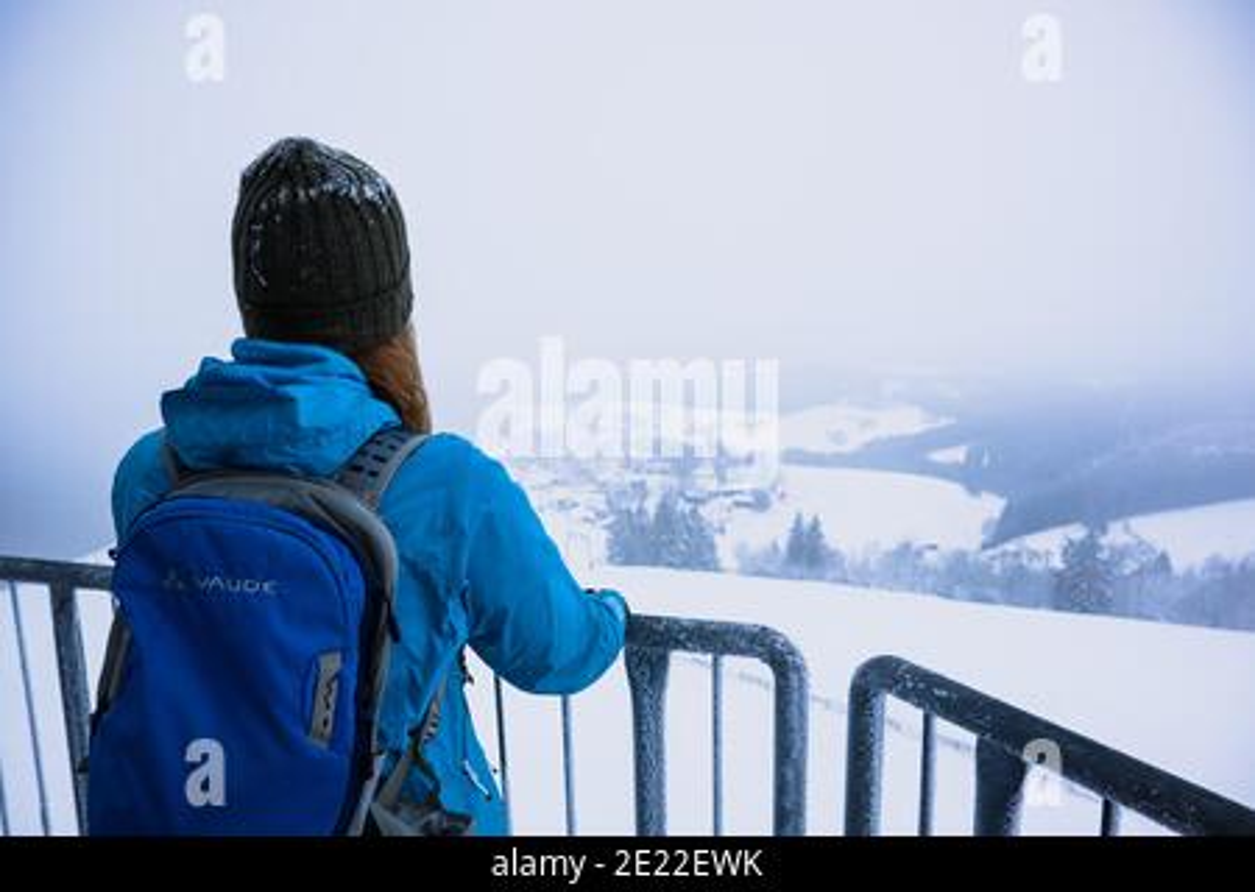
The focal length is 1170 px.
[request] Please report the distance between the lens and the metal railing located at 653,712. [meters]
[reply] 1.97
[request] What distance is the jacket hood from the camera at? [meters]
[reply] 1.27
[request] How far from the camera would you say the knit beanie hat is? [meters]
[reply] 1.39
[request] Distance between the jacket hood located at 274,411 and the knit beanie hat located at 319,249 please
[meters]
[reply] 0.23
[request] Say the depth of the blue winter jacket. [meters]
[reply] 1.30
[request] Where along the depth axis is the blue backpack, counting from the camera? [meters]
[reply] 1.25
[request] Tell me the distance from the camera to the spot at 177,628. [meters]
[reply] 1.28
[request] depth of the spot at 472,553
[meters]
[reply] 1.31
